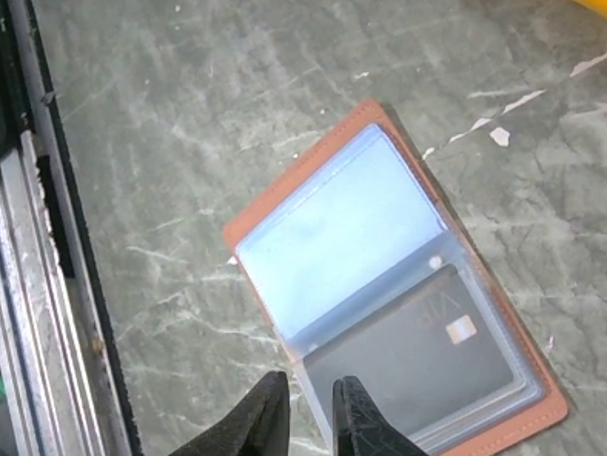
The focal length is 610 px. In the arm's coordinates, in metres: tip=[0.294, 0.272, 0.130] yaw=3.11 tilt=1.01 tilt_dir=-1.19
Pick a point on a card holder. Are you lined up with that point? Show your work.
Card holder: pixel (375, 291)
Spot straight below the gripper: (471, 355)
Offset right in the picture ≈ -0.044 m
Offset up in the picture ≈ 0.026 m
Picture right, in the arm's axes = (cos(yaw), sin(yaw)) = (cos(3.11), sin(3.11)) = (-1.000, 0.032)
Picture up, in the arm's axes = (-sin(yaw), cos(yaw)) = (-0.032, -1.000)
Move = offset right × picture right + offset up × picture up = -0.044 × (-1.000, 0.032) + 0.026 × (-0.032, -1.000) = (0.043, -0.027) m
New position = tip + move = (0.294, 0.272) + (0.043, -0.027) = (0.337, 0.245) m
Length of the move = √(0.043² + (-0.027)²) = 0.051 m
Lined up (within 0.02 m)? 0.051 ≥ 0.02, so no
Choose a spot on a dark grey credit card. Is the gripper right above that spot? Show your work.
Dark grey credit card: pixel (425, 355)
Spot straight below the gripper: (471, 355)
Offset right in the picture ≈ -0.020 m
Offset up in the picture ≈ -0.001 m
Picture right, in the arm's axes = (cos(yaw), sin(yaw)) = (cos(3.11), sin(3.11)) = (-1.000, 0.032)
Picture up, in the arm's axes = (-sin(yaw), cos(yaw)) = (-0.032, -1.000)
Move = offset right × picture right + offset up × picture up = -0.020 × (-1.000, 0.032) + (-0.001) × (-0.032, -1.000) = (0.020, 0.000) m
New position = tip + move = (0.294, 0.272) + (0.020, 0.000) = (0.314, 0.272) m
Length of the move = √(0.020² + 0.000²) = 0.02000 m
Lined up (within 0.02 m)? 0.02000 ≥ 0.02, so no
